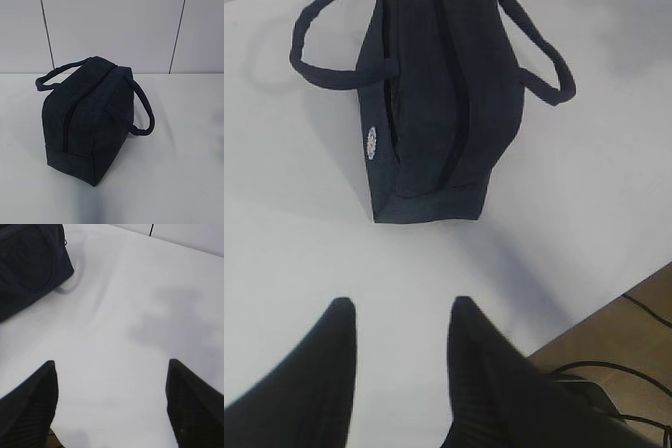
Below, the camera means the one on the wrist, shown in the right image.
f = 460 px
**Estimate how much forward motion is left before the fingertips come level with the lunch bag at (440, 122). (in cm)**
25.7 cm or so.

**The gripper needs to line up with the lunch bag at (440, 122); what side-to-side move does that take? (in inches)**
About 1.3 in to the right, I think.

